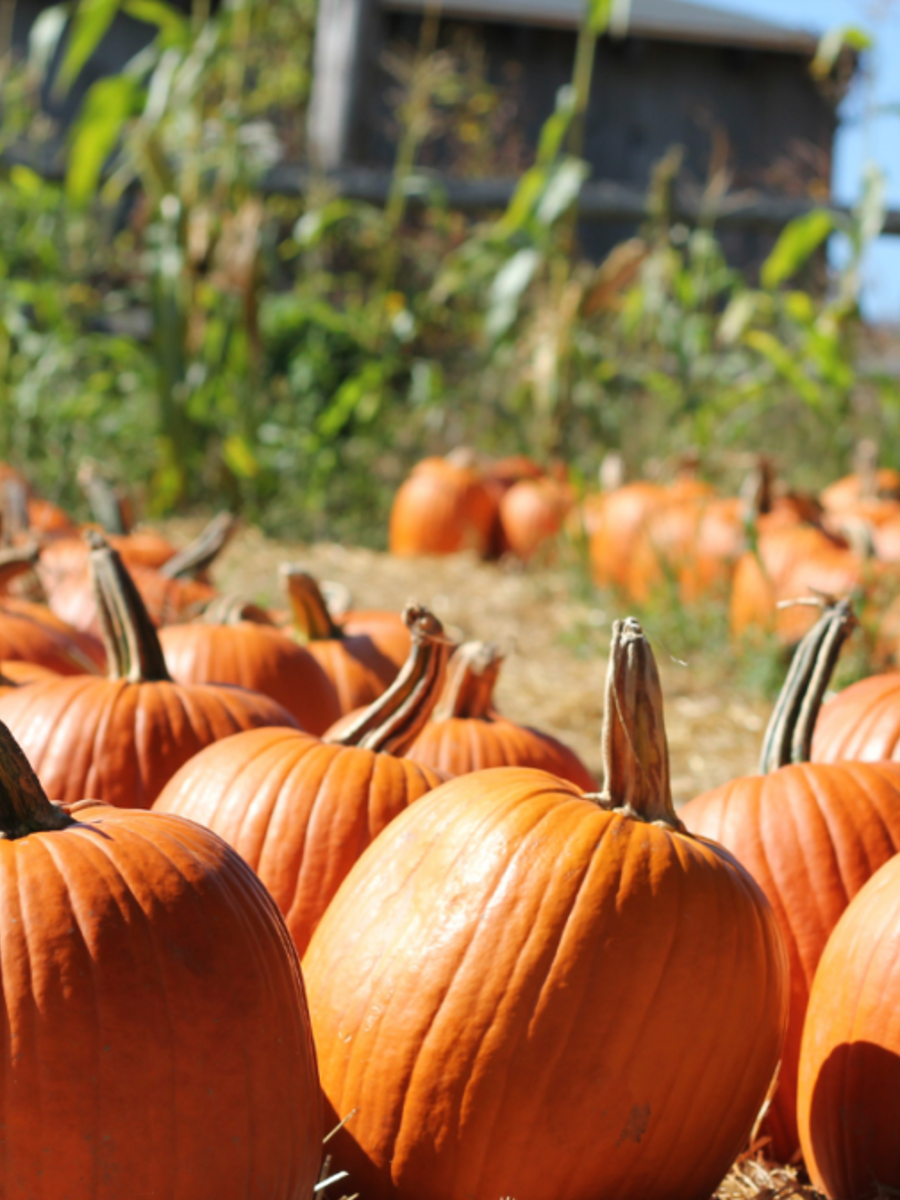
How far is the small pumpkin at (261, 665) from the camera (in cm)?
307.4
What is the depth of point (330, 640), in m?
3.357
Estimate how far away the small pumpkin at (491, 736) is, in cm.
259.0
